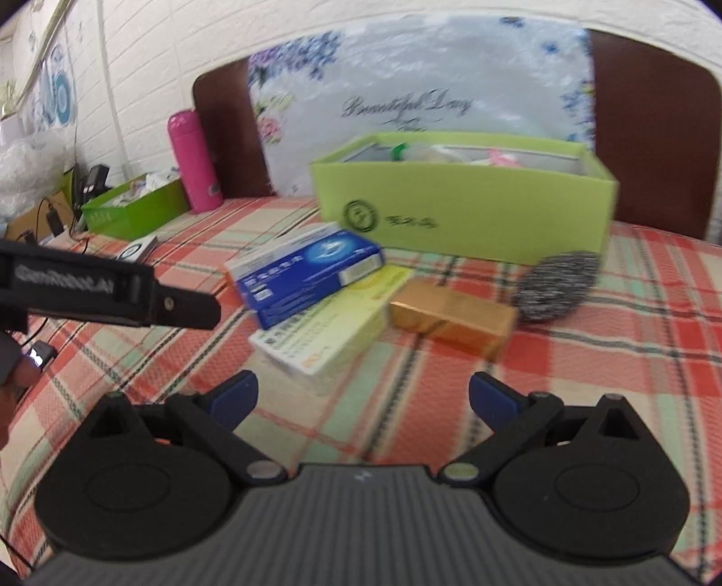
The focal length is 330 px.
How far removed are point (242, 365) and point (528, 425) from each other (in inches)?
7.98

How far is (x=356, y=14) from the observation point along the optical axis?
342 millimetres

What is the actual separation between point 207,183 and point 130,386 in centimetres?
43.4

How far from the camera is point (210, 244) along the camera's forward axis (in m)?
0.41

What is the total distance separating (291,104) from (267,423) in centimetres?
43.7

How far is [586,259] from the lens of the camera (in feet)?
0.66

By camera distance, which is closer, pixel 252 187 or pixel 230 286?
pixel 230 286

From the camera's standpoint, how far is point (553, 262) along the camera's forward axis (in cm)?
21.2

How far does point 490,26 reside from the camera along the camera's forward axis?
10.92 inches

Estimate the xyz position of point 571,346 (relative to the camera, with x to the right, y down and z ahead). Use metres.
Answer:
(0.144, 0.038, 0.197)

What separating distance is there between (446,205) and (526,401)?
216mm

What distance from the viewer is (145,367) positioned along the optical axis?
0.23 meters

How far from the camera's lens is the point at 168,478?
0.05 metres

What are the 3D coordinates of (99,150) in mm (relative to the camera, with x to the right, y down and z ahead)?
(-816, -439, 736)

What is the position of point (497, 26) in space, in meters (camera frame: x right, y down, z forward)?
(0.158, -0.308, 0.273)

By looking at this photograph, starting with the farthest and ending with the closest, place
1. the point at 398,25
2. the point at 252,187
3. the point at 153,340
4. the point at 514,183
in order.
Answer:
the point at 252,187 > the point at 398,25 > the point at 153,340 > the point at 514,183

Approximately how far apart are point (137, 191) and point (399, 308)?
0.65 m

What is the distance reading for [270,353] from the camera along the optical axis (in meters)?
0.21

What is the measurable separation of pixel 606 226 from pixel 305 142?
415mm

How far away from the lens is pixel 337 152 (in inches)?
13.59

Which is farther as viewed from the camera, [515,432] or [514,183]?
[514,183]

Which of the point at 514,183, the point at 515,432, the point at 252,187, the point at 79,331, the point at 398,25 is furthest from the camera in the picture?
the point at 252,187

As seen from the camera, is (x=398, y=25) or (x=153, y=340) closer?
(x=153, y=340)
